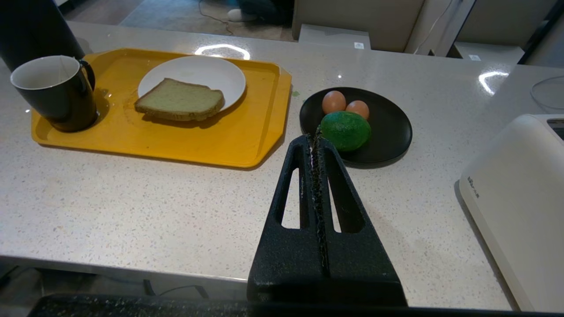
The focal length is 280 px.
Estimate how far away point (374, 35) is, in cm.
211.6
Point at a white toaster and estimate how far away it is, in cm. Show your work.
Pixel: (519, 193)
Endpoints: (511, 121), (511, 292)
Apparent size = 292 - 121 = 171 px
Real size ≈ 20.8 cm
Depth = focal length · real size / apparent size = 280 · 20.8 / 171 = 34.1 cm
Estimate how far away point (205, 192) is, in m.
0.427
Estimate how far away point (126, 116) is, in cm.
51.7
